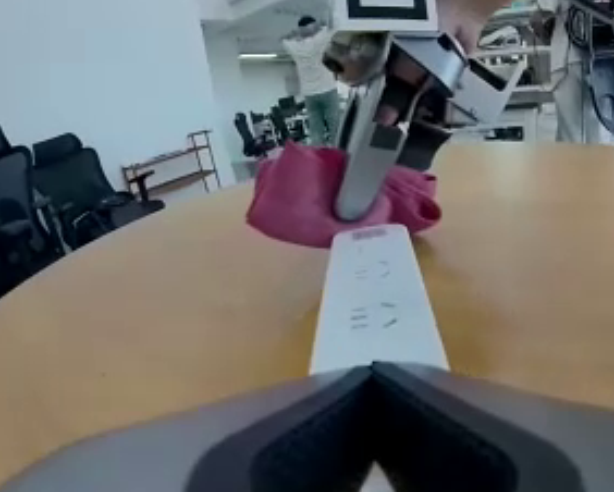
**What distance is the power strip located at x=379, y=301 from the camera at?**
14.0 centimetres.

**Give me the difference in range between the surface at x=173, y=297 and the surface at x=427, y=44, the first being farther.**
Something like 12.3 centimetres.

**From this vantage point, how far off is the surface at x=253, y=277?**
I'd estimate 29.1 centimetres.

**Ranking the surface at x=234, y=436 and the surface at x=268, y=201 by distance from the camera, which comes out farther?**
The surface at x=268, y=201 is the more distant one.

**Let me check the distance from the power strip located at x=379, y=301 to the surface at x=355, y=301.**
About 1.0 centimetres.

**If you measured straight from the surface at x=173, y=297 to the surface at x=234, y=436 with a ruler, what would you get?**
Best guess: 23.1 centimetres.

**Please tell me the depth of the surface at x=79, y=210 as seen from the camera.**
176.6 centimetres from the camera.

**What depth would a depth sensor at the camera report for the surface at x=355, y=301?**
Roughly 14.4 centimetres from the viewpoint.

